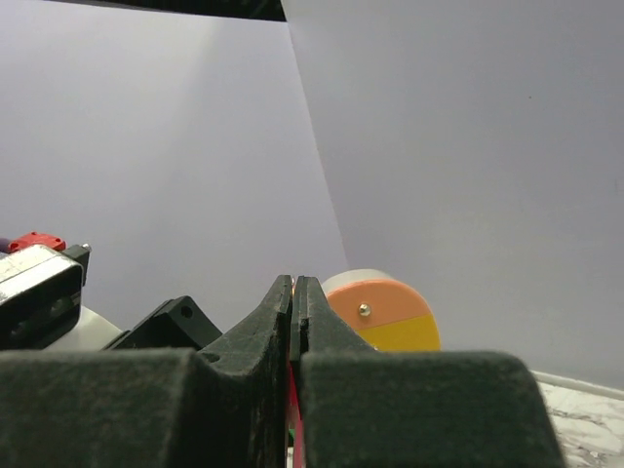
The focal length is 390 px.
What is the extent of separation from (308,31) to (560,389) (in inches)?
38.55

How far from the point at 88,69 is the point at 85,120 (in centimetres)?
10.7

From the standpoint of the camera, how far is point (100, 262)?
0.745 m

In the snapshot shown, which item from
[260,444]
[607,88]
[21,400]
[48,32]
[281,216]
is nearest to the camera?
[21,400]

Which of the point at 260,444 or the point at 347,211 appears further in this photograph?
the point at 347,211

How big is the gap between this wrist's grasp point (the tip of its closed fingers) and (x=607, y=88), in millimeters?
628

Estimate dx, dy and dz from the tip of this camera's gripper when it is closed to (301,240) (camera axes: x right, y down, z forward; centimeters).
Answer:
(-2.5, -0.6, 86.8)

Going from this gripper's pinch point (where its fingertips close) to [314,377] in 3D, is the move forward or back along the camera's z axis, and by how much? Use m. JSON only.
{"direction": "back", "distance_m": 0.115}

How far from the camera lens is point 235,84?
37.38 inches

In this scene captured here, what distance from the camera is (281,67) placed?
103.3 cm

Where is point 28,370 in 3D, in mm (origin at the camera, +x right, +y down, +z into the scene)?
(-25, 12, 33)

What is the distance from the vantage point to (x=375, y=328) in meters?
0.644

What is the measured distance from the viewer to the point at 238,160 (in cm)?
93.4

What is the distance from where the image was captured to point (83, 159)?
745 millimetres

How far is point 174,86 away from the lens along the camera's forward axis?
86.1 centimetres

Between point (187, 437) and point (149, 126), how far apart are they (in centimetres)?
90.0

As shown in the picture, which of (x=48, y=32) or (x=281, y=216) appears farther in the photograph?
(x=281, y=216)

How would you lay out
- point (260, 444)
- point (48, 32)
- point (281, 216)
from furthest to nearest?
point (281, 216), point (48, 32), point (260, 444)

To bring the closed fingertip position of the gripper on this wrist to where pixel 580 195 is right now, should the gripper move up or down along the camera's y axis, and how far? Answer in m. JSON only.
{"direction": "up", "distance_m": 0.082}

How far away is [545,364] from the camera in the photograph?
2.337ft

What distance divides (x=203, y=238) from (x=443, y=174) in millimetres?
539

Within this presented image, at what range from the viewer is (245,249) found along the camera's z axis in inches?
36.30

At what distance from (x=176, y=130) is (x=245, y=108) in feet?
0.618

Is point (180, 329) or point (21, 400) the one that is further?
point (180, 329)

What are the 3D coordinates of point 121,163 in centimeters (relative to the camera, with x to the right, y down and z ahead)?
(-39.6, -14.9, 78.4)

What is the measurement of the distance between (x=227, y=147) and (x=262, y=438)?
914mm

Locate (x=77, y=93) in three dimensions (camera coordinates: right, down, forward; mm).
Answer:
(-468, -283, 751)
